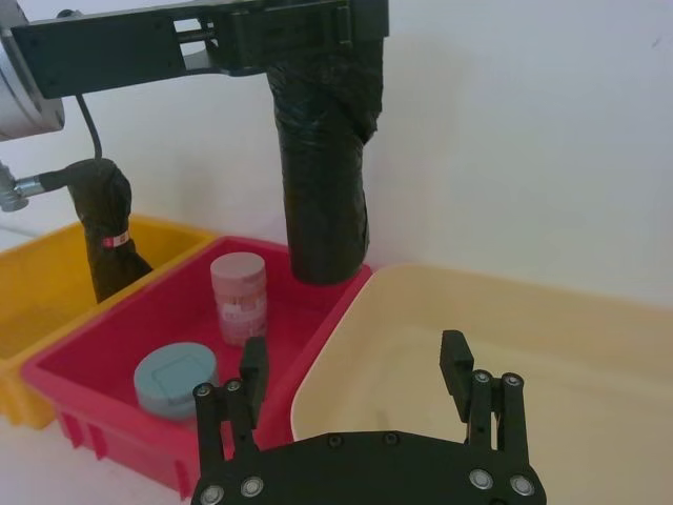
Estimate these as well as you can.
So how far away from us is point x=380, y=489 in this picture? Approximately 10.0 cm.
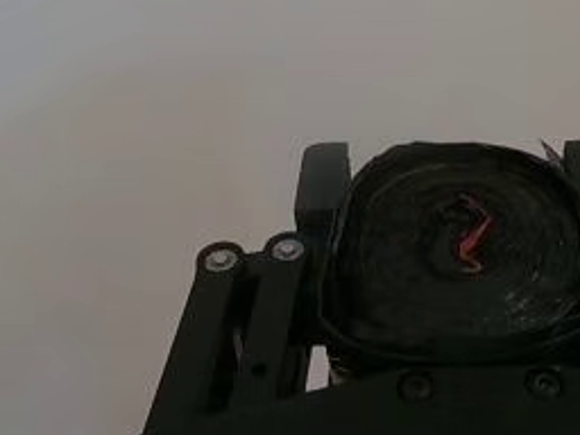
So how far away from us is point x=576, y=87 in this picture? Approximately 43.9 cm.
